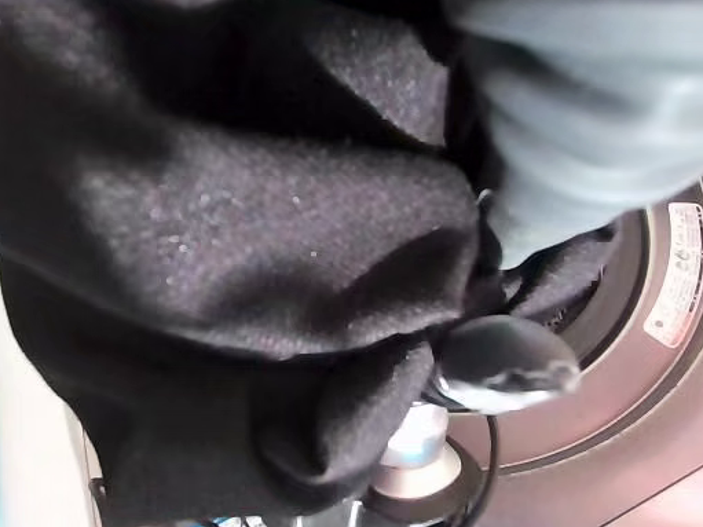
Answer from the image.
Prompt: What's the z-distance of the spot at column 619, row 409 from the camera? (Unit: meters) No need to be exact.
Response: 0.43 m

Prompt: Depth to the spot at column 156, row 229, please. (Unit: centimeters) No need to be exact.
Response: 6 cm

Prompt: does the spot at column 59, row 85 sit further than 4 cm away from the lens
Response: yes

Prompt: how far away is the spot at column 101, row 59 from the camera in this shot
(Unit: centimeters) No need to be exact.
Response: 6 cm

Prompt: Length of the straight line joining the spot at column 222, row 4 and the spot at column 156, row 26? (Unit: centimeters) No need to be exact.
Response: 1 cm

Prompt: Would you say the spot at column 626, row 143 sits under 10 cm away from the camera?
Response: yes

